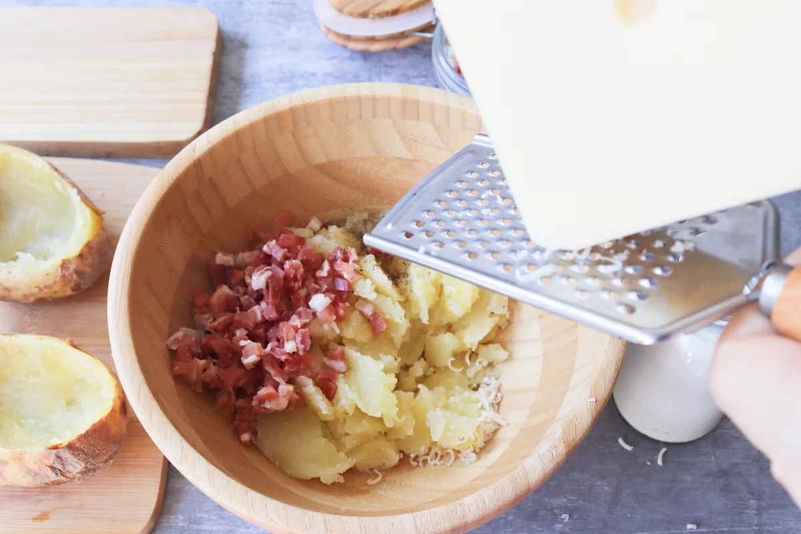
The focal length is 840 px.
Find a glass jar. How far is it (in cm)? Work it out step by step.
Location: (670, 386)
Edges: (645, 434), (720, 320)
Size in the image = sqrt((720 - 645)**2 + (434 - 320)**2) = 136 px
True size ~ 7.0 cm
Distance = focal length * true size / size in the image = 840 * 7.0 / 136 = 43.2 cm
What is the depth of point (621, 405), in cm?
45.7
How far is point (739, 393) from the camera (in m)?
0.301
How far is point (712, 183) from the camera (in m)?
0.308
